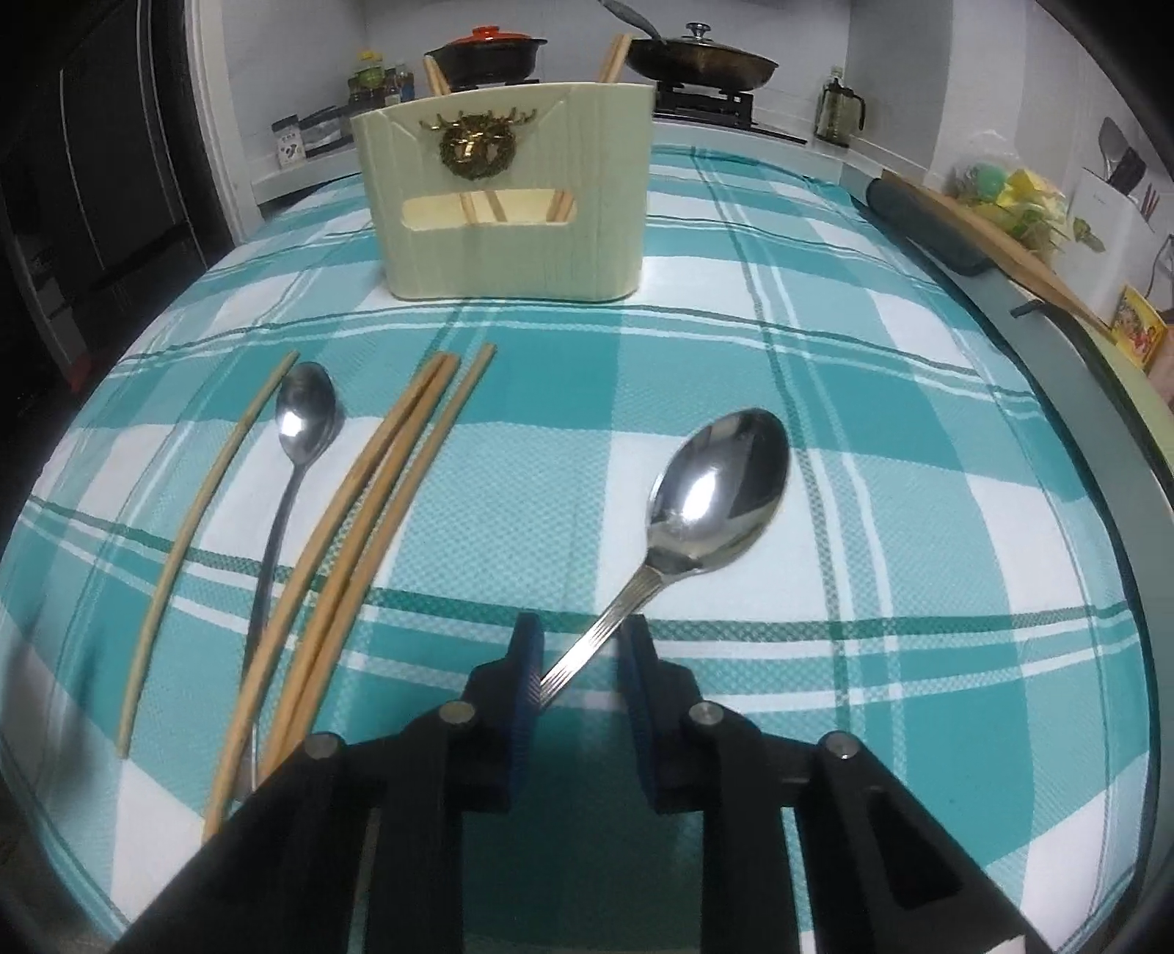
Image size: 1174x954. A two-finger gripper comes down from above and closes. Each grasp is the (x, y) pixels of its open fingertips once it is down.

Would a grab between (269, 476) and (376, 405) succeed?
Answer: No

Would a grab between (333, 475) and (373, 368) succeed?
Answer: No

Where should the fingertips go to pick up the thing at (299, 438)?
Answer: [[261, 456], [361, 387]]

